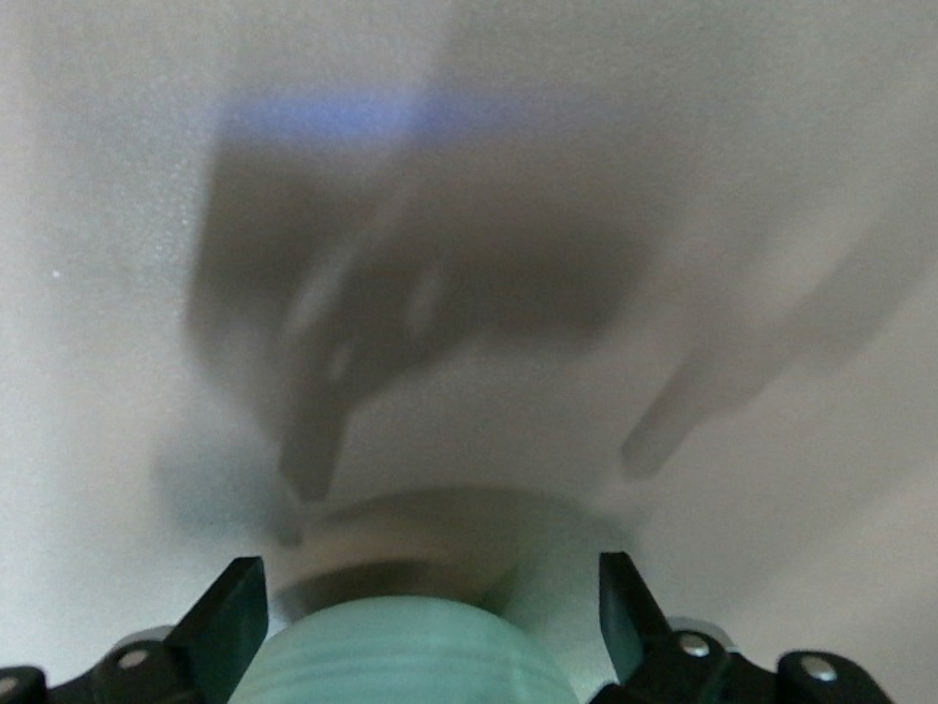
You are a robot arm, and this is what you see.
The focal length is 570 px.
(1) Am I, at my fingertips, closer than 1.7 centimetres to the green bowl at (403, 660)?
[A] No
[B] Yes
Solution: [A] No
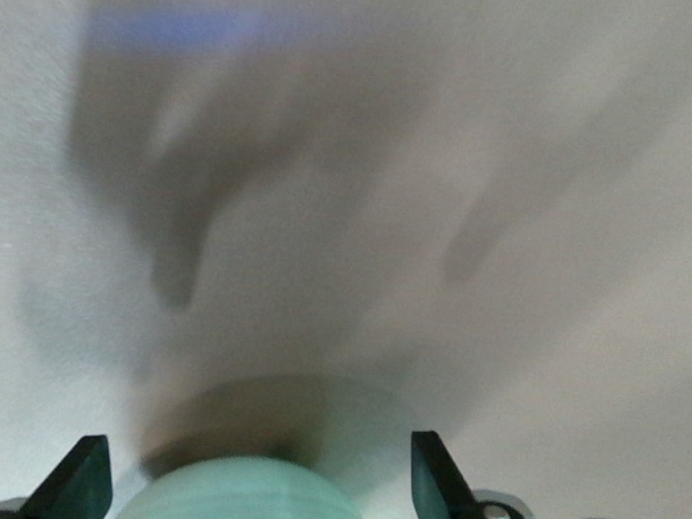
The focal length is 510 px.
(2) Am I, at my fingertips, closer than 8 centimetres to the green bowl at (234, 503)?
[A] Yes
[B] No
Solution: [A] Yes
